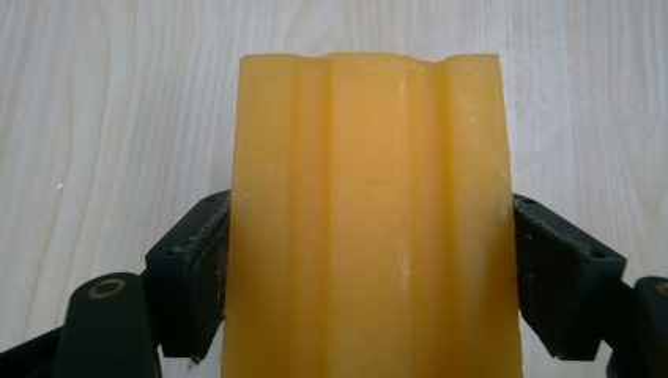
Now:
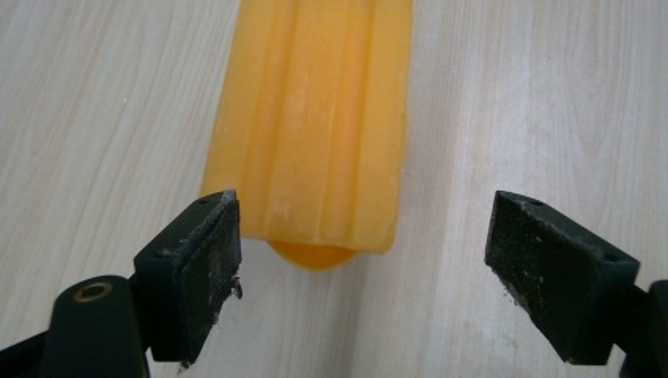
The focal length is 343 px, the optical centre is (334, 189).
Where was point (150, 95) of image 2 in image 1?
[94, 176]
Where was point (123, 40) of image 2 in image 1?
[45, 101]
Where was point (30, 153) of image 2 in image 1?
out of view
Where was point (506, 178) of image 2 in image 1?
hidden
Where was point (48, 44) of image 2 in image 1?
out of view
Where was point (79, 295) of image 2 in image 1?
on the gripper
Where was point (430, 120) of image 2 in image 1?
hidden
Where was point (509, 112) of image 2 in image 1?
[552, 165]
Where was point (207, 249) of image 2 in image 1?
on the gripper
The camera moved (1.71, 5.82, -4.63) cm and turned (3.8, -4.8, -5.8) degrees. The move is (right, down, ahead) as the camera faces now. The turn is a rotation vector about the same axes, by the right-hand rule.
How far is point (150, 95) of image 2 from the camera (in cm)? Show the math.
Match in image 1: (94, 176)
Lens distortion: small
With the camera's turn undone = (94, 176) rotated by (-3.8, 4.8, 5.8) degrees = (136, 177)
Shift in y = 177 - 95 = 82 px
Pixels from centre = 177 - 189 = -12 px
Depth = (focal length · move down - pixels from centre · move ahead) / shift = (343 · 5.82 - (-12) · (-4.63)) / 82 = (1996.26 - 55.56) / 82 = 1940.7 / 82 = 23.7 cm
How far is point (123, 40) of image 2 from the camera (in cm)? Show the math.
Match in image 1: (45, 101)
Lens distortion: small
With the camera's turn undone = (45, 101) rotated by (-3.8, 4.8, 5.8) degrees = (103, 104)
Shift in y = 104 - 40 = 64 px
Pixels from centre = 104 - 189 = -85 px
Depth = (focal length · move down - pixels from centre · move ahead) / shift = (343 · 5.82 - (-85) · (-4.63)) / 64 = (1996.26 - 393.55) / 64 = 1602.71 / 64 = 25.0 cm
